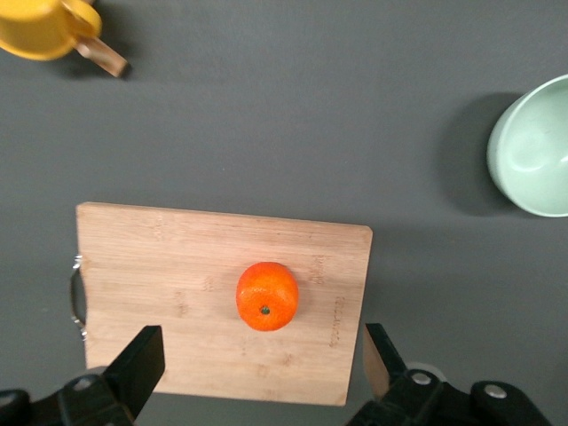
Give me the fingertip distance to the board at pixel (161,276). It may not be in the frame, in which case answer null.
27.3 cm, roughly.
At which pixel can you see an orange, and how far away, in cm? It may not be in the frame, in which case answer null.
(267,295), 34.9 cm
